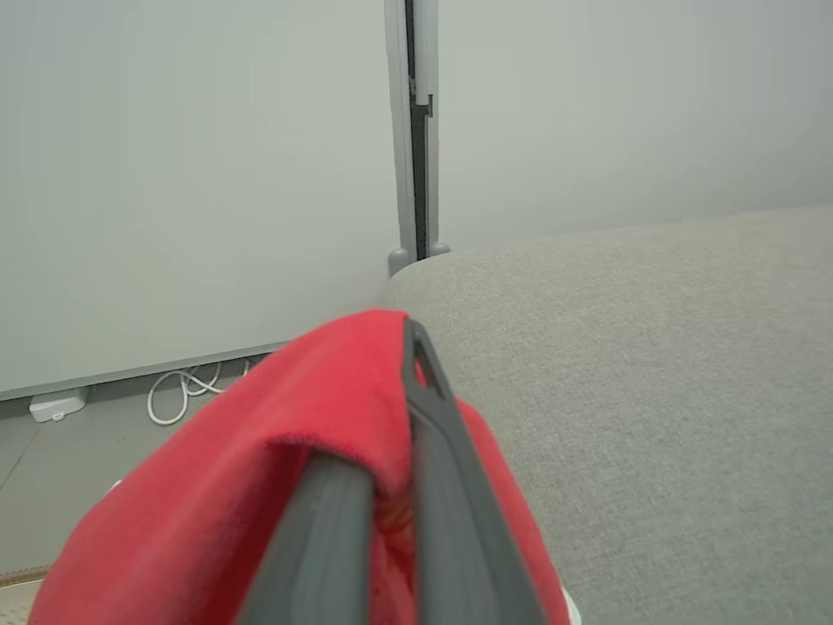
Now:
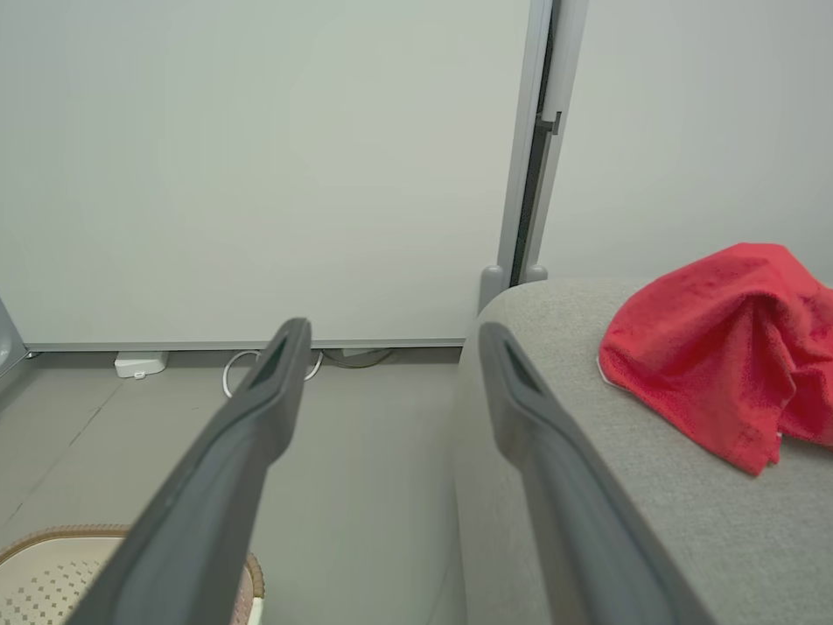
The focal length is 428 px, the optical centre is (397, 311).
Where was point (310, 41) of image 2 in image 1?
[169, 51]
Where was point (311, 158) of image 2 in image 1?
[195, 169]
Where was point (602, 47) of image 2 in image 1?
[458, 29]
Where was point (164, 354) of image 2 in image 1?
[81, 391]
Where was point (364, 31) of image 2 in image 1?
[223, 35]
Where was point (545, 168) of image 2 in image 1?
[428, 150]
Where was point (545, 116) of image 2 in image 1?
[419, 100]
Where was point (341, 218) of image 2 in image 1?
[238, 224]
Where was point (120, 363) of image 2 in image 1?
[35, 408]
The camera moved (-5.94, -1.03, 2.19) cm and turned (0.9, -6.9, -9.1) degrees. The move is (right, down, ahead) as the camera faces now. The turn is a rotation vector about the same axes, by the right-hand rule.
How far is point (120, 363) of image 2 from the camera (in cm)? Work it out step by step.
Same point in image 1: (35, 408)
Lens distortion: too large to triangulate
Estimated depth ≈ 84.9 cm
